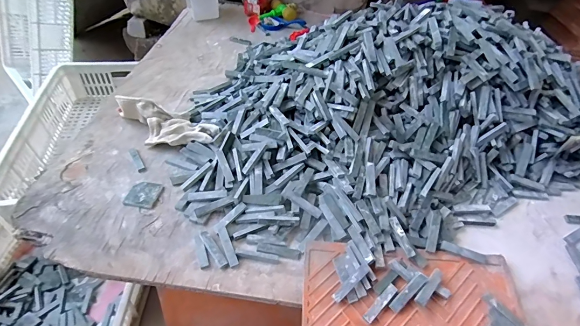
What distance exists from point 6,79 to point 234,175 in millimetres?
1291

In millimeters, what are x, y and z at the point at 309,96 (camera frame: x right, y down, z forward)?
(35, -120, 612)

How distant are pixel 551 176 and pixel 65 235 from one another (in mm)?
803

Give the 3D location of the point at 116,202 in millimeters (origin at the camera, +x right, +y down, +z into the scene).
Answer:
(-277, 63, 547)

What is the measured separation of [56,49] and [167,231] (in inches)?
39.93

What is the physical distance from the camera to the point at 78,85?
111.2 cm

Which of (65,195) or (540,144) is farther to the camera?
(540,144)

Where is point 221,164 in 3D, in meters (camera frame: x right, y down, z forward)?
(-0.117, 0.002, 0.587)

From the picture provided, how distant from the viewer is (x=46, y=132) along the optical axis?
97.0cm

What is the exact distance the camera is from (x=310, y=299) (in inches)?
18.06

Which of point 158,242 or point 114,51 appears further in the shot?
point 114,51

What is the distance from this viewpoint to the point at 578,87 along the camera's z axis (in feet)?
2.142

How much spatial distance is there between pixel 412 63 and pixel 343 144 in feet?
0.674

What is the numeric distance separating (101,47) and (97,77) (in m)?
0.633

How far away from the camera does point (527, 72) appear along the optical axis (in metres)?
0.595

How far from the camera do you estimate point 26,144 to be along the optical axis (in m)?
0.883

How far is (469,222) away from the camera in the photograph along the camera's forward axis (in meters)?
0.552

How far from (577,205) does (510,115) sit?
0.623ft

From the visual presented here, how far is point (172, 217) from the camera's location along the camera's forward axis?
0.540 m

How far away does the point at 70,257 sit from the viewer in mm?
479

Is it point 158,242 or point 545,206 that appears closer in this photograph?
point 158,242

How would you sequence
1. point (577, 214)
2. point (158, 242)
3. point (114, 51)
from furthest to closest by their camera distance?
point (114, 51)
point (577, 214)
point (158, 242)

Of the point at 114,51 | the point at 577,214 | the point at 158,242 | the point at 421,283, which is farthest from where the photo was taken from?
the point at 114,51
